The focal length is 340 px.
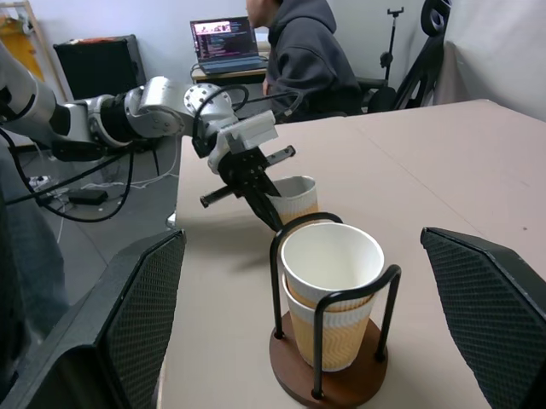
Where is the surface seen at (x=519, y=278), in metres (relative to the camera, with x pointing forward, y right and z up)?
(0.069, 0.052, -0.014)

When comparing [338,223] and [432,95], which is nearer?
[338,223]

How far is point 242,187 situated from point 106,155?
8.32 inches

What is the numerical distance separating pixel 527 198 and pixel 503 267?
1.679 feet

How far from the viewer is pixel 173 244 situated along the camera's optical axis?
0.304 ft

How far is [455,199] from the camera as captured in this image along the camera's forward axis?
1.573ft

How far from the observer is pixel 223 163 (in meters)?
0.378

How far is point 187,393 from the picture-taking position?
27.7 centimetres

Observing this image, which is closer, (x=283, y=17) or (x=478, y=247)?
(x=478, y=247)

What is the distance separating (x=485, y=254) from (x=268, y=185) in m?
0.319

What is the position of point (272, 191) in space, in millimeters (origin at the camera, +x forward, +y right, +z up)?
(392, 5, 20)

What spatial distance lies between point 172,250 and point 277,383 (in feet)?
0.760

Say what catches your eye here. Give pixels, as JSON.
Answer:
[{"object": "wire cup holder", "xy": [328, 380]}, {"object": "laptop", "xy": [223, 44]}, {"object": "paper cups", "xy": [332, 290]}]

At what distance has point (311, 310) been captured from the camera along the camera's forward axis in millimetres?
223

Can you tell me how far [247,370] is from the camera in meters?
0.290

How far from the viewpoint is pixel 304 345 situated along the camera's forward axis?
0.863ft

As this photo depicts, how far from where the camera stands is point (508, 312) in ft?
0.222
